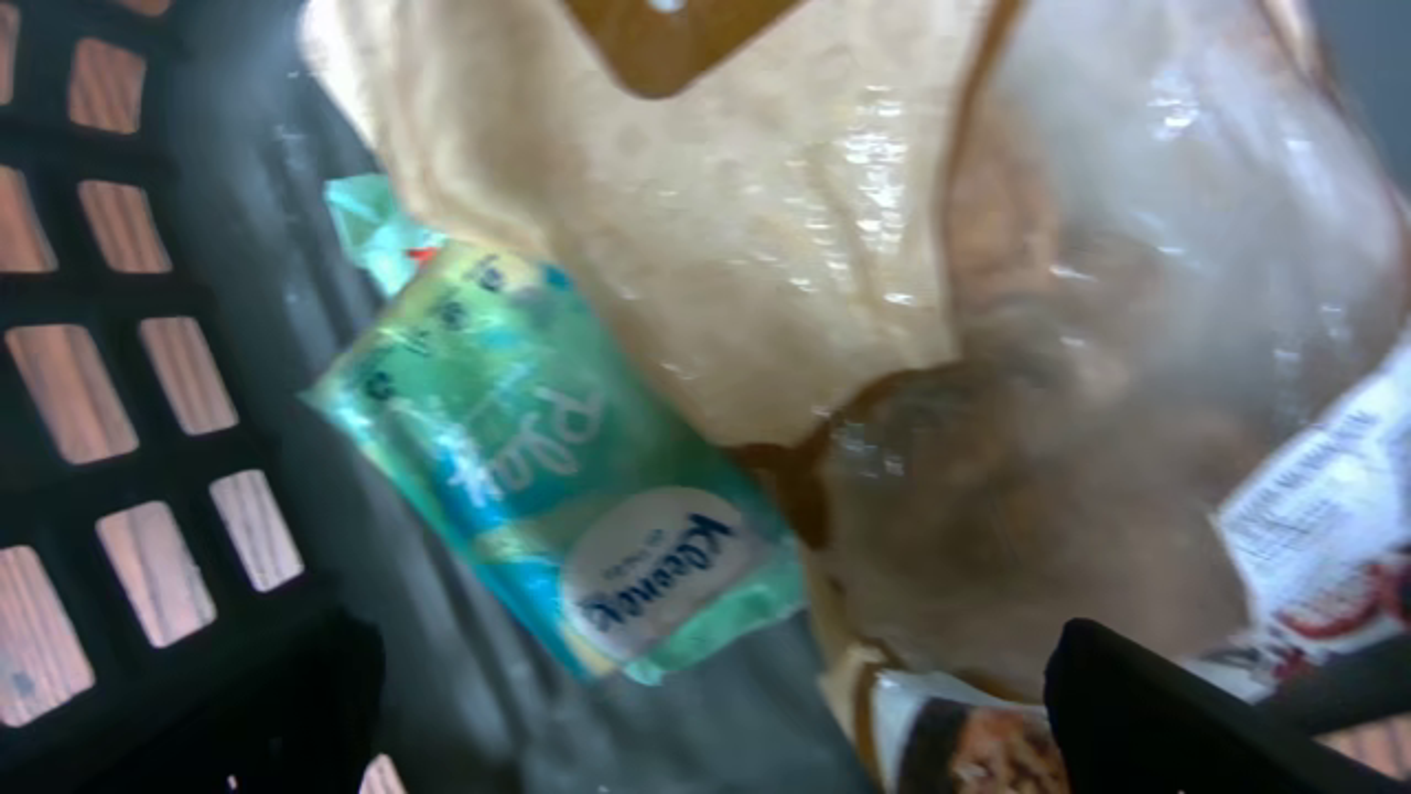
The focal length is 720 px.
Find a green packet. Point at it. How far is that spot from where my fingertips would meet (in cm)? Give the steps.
Where the fingertips would meet: at (701, 653), depth ~ 9.5 cm
Green packet: at (614, 530), depth ~ 11.9 cm
Forward = object depth - fingertip depth = 11.9 - 9.5 = 2.4 cm
Right of the fingertips ~ -1.5 cm
Down from the fingertips ~ -1.2 cm
Total distance = sqrt(forward**2 + right**2 + down**2) = sqrt(2.4**2 + (-1.5)**2 + (-1.2)**2) = 3.1 cm
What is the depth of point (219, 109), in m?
0.158
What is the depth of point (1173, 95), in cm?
9.9
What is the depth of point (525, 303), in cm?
11.3
